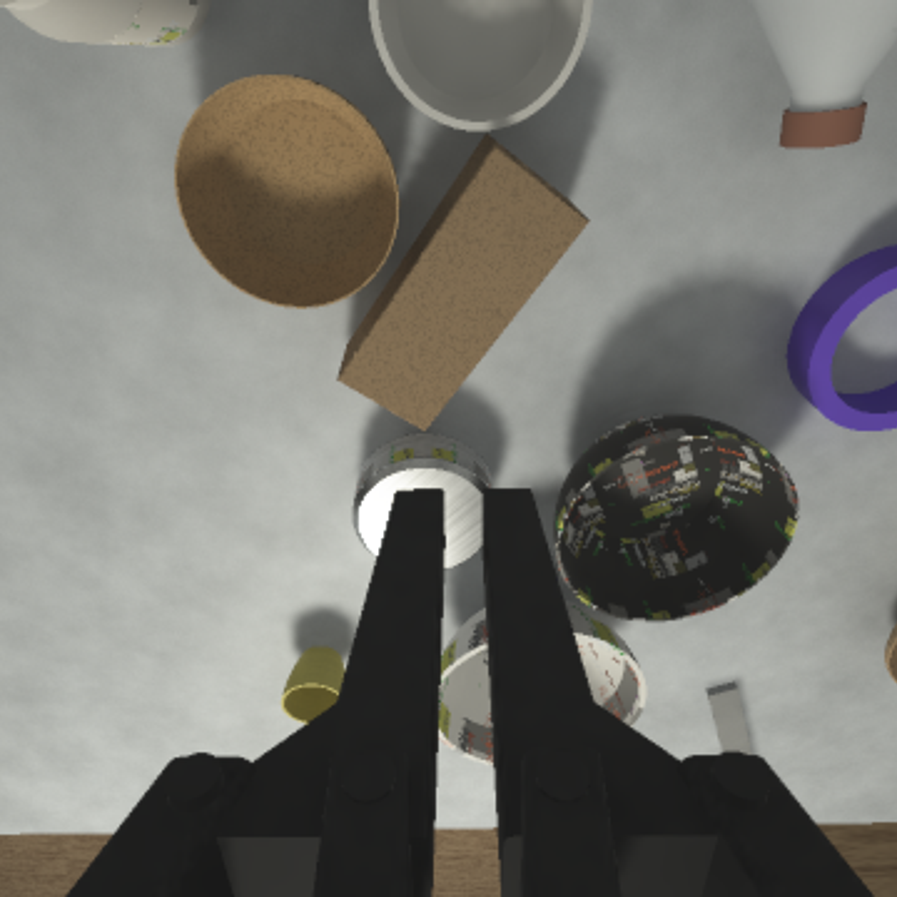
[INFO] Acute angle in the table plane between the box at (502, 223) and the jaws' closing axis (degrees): 54
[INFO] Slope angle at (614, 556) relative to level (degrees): 58
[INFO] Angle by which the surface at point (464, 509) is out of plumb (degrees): 90
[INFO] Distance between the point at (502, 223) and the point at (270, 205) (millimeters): 115
